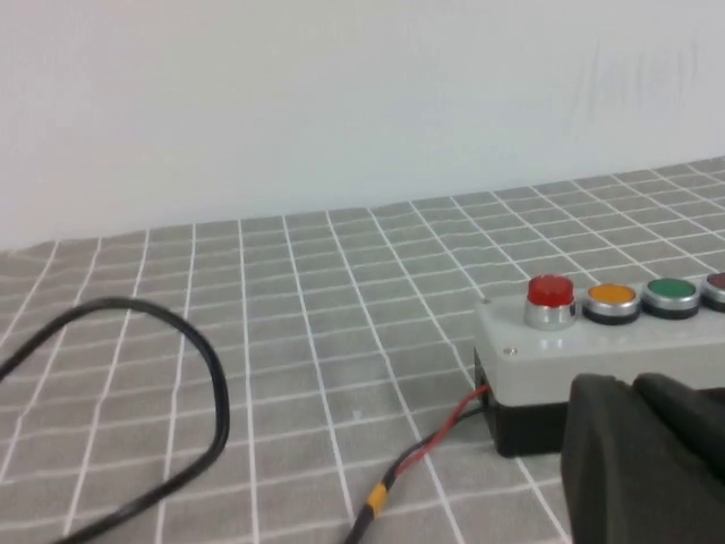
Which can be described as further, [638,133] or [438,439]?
[638,133]

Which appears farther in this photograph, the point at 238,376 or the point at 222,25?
the point at 222,25

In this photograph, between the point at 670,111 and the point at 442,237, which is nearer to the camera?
the point at 442,237

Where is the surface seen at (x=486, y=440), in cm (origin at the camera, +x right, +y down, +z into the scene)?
(7.6, 9.3, 39.9)

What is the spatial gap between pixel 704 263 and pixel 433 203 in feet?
0.992

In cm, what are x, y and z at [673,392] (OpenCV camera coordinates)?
(5.0, 1.8, 10.8)

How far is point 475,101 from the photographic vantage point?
785mm

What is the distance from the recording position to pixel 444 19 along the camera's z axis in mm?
742

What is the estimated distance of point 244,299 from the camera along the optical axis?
23.81 inches

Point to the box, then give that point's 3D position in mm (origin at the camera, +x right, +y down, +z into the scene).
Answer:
(588, 358), at (120, 40, 355)

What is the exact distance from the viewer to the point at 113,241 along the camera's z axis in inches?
30.31

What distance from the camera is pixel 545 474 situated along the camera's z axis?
37.0cm

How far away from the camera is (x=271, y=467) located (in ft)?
1.302

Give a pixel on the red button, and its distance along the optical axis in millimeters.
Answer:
(551, 292), 372 millimeters

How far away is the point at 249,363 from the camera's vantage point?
0.504 metres

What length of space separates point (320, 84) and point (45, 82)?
27.9 centimetres

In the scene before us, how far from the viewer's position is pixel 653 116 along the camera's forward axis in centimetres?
83.1

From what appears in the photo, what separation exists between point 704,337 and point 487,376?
0.112 meters

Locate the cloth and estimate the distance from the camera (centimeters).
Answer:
(171, 339), 54.9 centimeters

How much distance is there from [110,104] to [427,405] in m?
0.492
